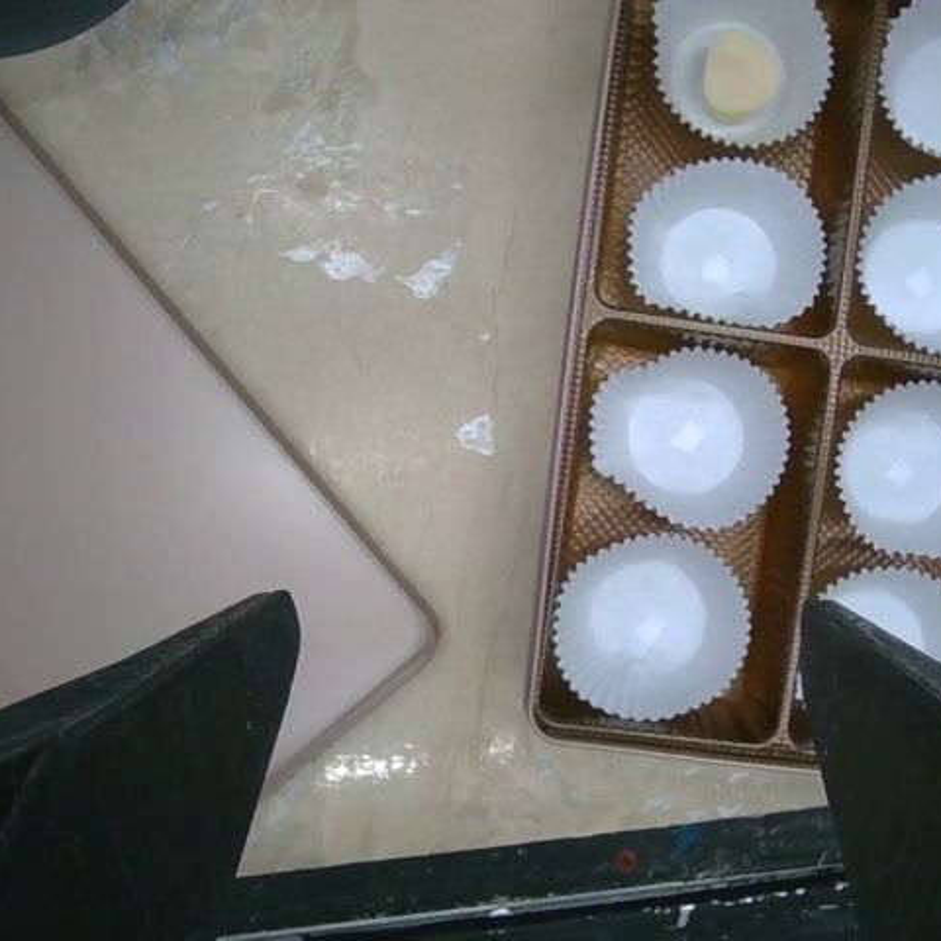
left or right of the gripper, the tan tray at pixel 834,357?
right
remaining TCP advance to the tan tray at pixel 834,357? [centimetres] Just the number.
16.3
